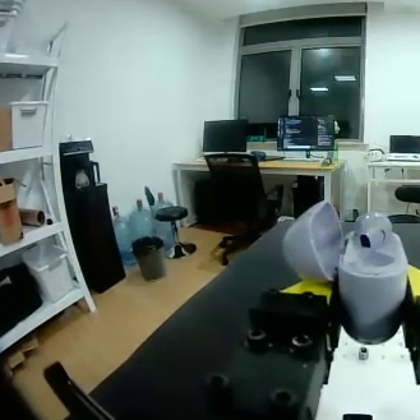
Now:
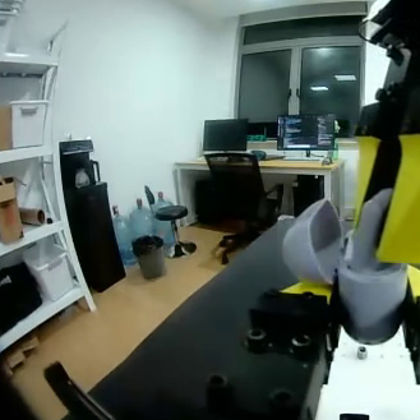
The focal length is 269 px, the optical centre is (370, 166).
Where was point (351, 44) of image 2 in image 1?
[351, 44]
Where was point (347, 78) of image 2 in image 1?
[347, 79]
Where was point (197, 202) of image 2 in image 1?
[197, 203]
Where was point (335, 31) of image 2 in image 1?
[335, 31]
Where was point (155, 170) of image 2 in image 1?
[154, 171]
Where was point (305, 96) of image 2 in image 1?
[305, 97]
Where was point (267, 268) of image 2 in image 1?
[267, 269]
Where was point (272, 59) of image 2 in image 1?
[272, 60]
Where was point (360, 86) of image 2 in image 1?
[360, 86]
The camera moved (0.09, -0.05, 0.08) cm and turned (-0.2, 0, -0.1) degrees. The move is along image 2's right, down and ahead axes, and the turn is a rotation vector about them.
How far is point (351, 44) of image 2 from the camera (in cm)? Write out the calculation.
Match in image 1: (351, 44)
Lens distortion: too large to triangulate
Depth by eye ≈ 286.3 cm
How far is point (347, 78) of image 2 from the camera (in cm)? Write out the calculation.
Match in image 1: (347, 79)
Lens distortion: small
Corrected for the turn = (347, 79) rotated by (0.2, 0, 0.1) degrees = (347, 78)
Shift in x = 347 - 347 = 0 px, too small to triangulate
Depth by eye ≈ 291.3 cm
